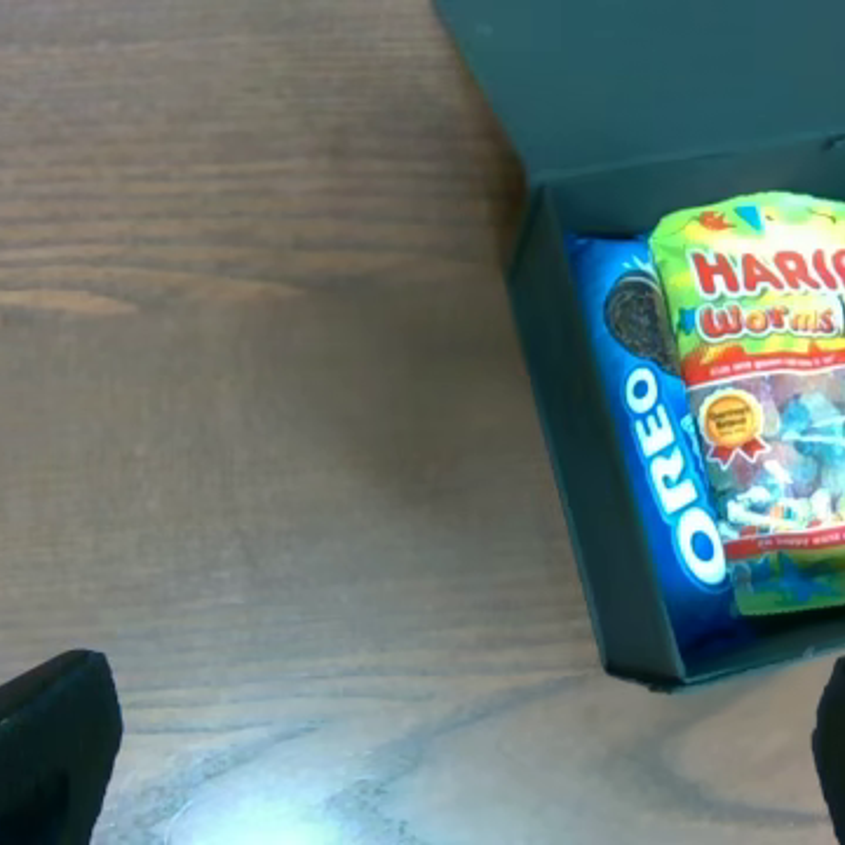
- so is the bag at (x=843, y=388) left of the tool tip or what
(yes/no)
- no
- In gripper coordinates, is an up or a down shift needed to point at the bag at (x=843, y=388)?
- Shift down.
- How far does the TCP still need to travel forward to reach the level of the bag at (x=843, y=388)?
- Roughly 221 mm ahead of the tips.
